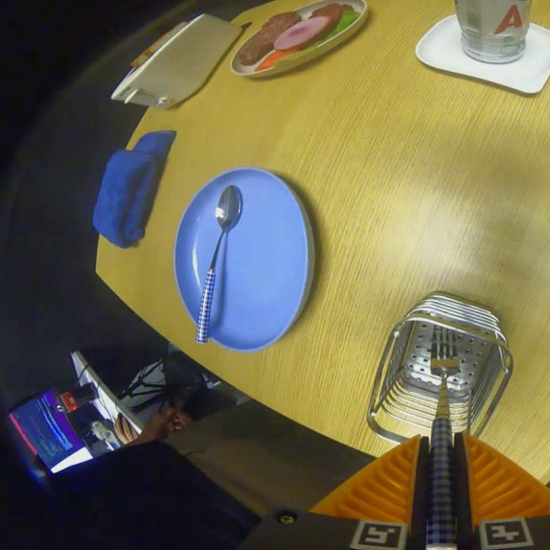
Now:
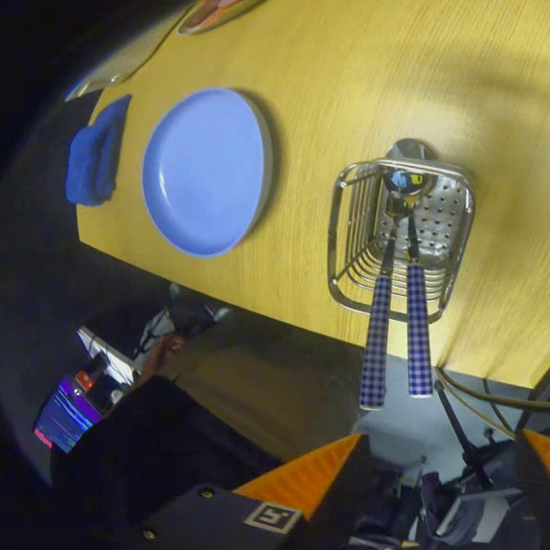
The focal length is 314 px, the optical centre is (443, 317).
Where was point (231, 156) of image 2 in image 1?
[270, 256]
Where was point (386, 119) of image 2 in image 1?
[427, 252]
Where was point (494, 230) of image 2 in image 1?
[514, 367]
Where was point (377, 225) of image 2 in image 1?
[406, 357]
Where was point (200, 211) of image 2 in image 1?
[230, 300]
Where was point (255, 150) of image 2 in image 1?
[296, 258]
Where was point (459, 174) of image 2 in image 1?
[502, 340]
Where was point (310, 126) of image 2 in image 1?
[354, 247]
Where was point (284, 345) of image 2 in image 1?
[287, 437]
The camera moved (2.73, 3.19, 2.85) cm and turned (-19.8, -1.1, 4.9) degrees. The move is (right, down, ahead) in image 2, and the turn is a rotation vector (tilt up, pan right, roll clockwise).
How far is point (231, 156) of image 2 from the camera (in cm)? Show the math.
Same point in image 1: (270, 256)
Lens distortion: too large to triangulate
Depth ≈ 20.6 cm
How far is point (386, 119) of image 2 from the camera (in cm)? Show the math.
Same point in image 1: (427, 252)
Lens distortion: too large to triangulate
Depth ≈ 19.4 cm
